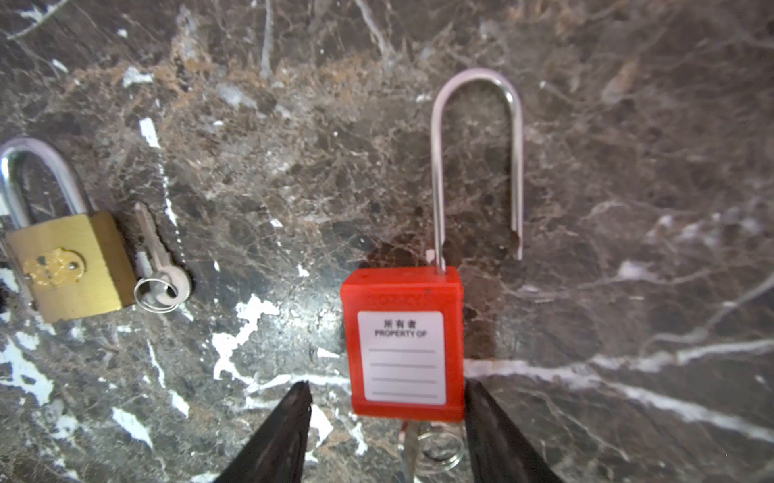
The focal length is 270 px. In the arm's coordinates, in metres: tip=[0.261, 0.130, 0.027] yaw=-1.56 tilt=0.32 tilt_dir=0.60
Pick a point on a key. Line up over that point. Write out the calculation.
Key: pixel (167, 272)
Where the gripper would land: (382, 396)
Gap right in the picture ≈ -0.099 m
Gap up in the picture ≈ 0.033 m
Picture right, in the arm's axes = (cos(yaw), sin(yaw)) = (cos(-1.56), sin(-1.56)) = (0.011, -1.000)
Picture up, in the arm's axes = (-sin(yaw), cos(yaw)) = (1.000, 0.011)
Move = gap right · picture right + gap up · picture up = -0.099 · (0.011, -1.000) + 0.033 · (1.000, 0.011) = (0.032, 0.099) m
Goal = tip + move = (0.261, 0.130) + (0.032, 0.099) = (0.293, 0.229) m
Length of the move = √(0.032² + 0.099²) = 0.104 m
Lined up before the move (within 0.02 m)? 0.104 ≥ 0.02, so no
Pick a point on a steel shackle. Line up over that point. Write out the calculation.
Steel shackle: pixel (474, 74)
Where the gripper would land: (382, 396)
Gap right in the picture ≈ 0.027 m
Gap up in the picture ≈ 0.101 m
Picture right, in the arm's axes = (cos(yaw), sin(yaw)) = (cos(-1.56), sin(-1.56)) = (0.011, -1.000)
Picture up, in the arm's axes = (-sin(yaw), cos(yaw)) = (1.000, 0.011)
Move = gap right · picture right + gap up · picture up = 0.027 · (0.011, -1.000) + 0.101 · (1.000, 0.011) = (0.101, -0.026) m
Goal = tip + move = (0.261, 0.130) + (0.101, -0.026) = (0.362, 0.104) m
Length of the move = √(0.101² + (-0.026)²) = 0.104 m
Lined up before the move (within 0.02 m)? 0.104 ≥ 0.02, so no
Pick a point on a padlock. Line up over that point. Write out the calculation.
Padlock: pixel (68, 254)
Where the gripper would land: (382, 396)
Gap right in the picture ≈ -0.127 m
Gap up in the picture ≈ 0.043 m
Picture right, in the arm's axes = (cos(yaw), sin(yaw)) = (cos(-1.56), sin(-1.56)) = (0.011, -1.000)
Picture up, in the arm's axes = (-sin(yaw), cos(yaw)) = (1.000, 0.011)
Move = gap right · picture right + gap up · picture up = -0.127 · (0.011, -1.000) + 0.043 · (1.000, 0.011) = (0.042, 0.127) m
Goal = tip + move = (0.261, 0.130) + (0.042, 0.127) = (0.303, 0.257) m
Length of the move = √(0.042² + 0.127²) = 0.134 m
Lined up before the move (within 0.02 m)? 0.134 ≥ 0.02, so no
